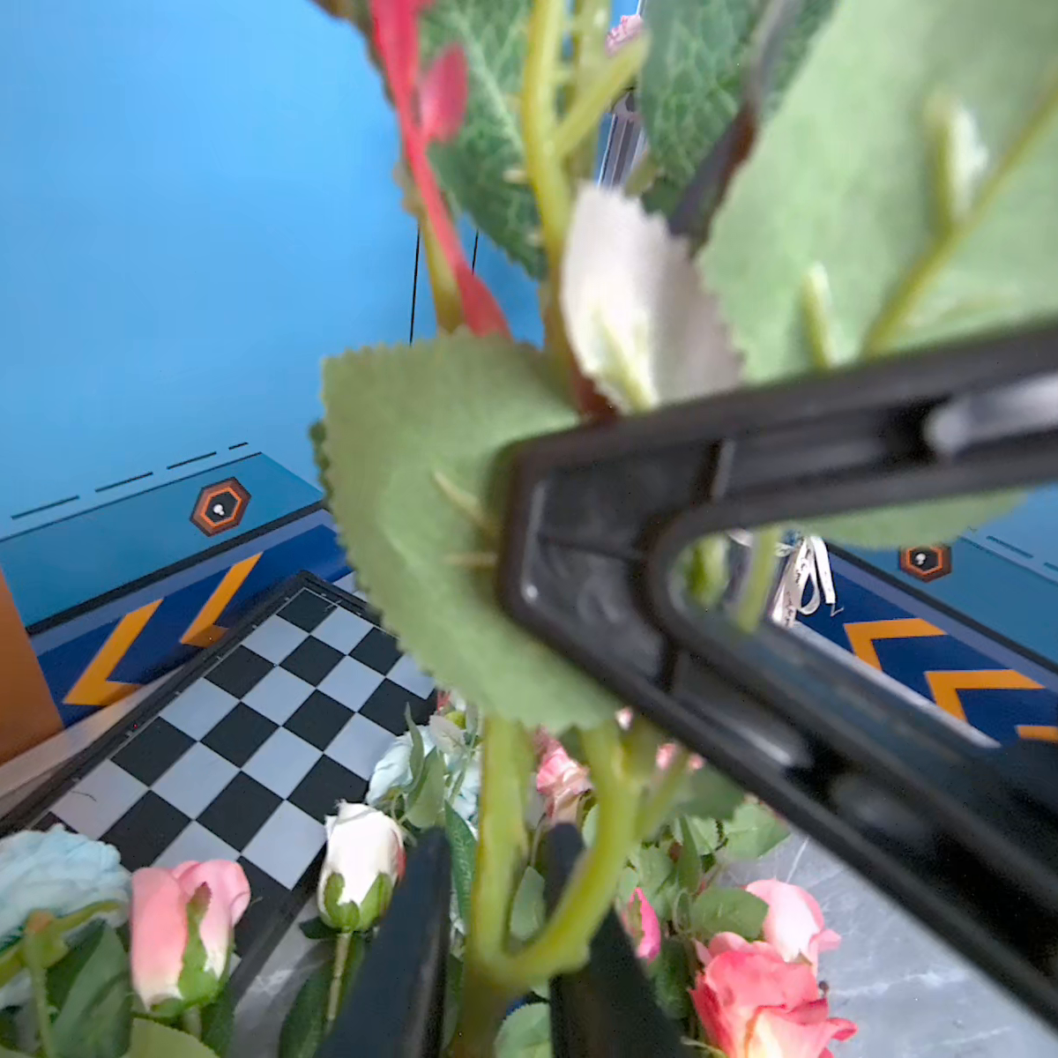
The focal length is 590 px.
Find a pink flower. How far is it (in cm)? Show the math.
Pixel: (758, 997)
Edge pixels: (691, 995), (823, 995)
Apparent span = 823 - 691 = 132 px
True span ~ 6.4 cm
Distance from the camera = focal length * true span / apparent span = 590 * 6.4 / 132 = 28.6 cm
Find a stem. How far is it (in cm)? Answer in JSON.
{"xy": [340, 949], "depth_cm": 31.3}
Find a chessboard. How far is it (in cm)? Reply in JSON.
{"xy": [229, 765], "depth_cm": 37.4}
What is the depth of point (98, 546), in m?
0.392
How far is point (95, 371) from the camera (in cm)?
34.3
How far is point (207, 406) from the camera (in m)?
0.408
